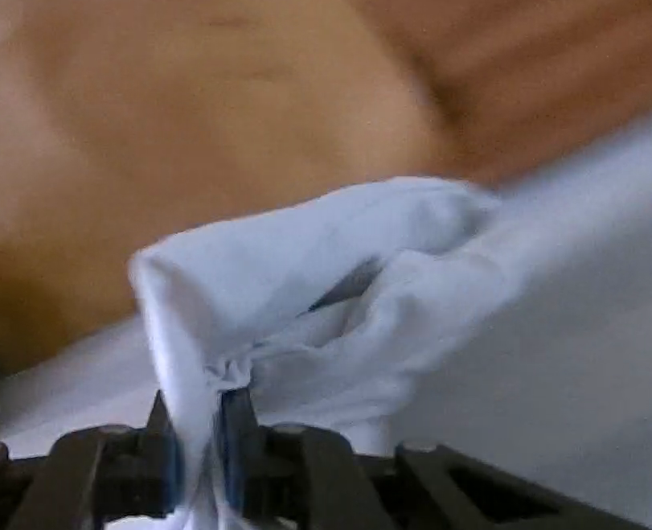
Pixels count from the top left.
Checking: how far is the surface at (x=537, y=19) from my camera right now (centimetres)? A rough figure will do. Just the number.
43
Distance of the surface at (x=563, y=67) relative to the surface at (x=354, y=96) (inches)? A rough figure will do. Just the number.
7
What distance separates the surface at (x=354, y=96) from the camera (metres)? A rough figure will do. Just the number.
0.47
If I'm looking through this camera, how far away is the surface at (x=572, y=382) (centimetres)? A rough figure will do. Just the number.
24
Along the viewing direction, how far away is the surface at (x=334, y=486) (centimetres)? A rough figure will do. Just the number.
8
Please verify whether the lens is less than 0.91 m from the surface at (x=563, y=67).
yes
